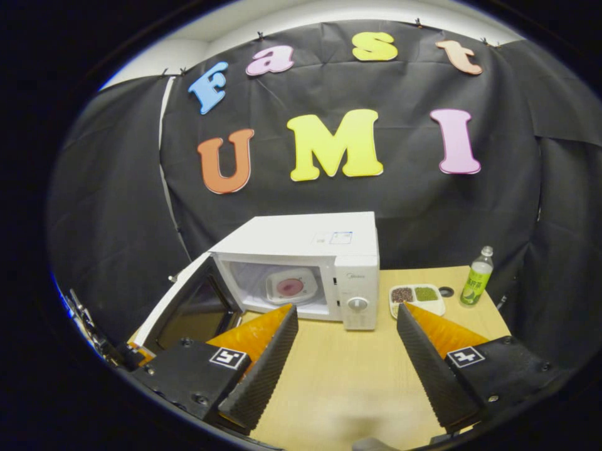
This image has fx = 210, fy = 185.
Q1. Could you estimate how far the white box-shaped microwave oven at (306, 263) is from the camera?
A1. 42.2 centimeters.

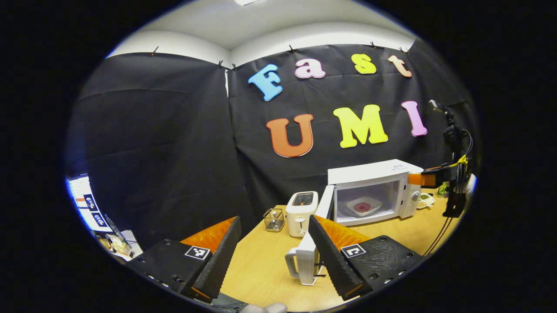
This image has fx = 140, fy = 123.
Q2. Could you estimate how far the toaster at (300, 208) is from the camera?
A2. 46.5 centimeters.

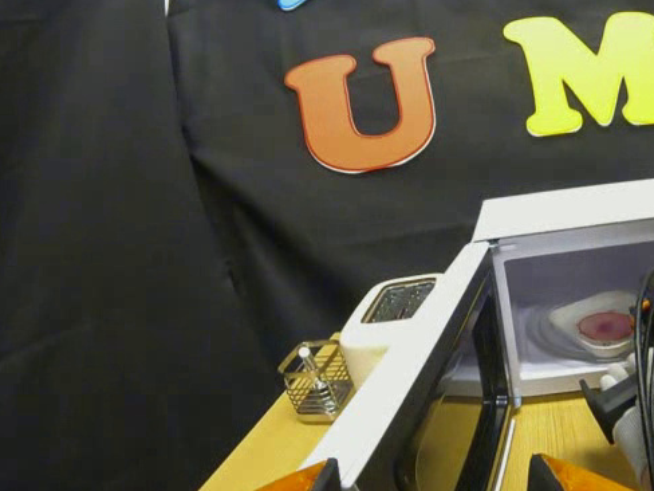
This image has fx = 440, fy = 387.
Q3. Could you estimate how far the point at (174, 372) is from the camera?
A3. 79.9 centimeters.

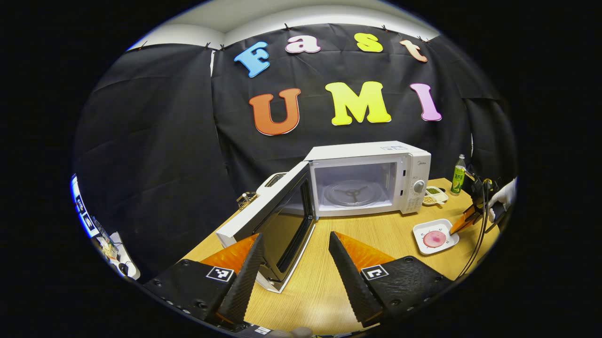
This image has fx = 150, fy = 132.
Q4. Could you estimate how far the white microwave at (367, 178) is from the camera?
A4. 61.6 centimeters.

